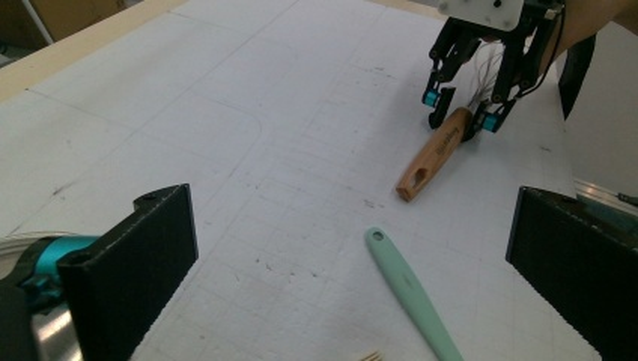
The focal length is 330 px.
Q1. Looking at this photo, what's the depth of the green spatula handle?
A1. 0.209 m

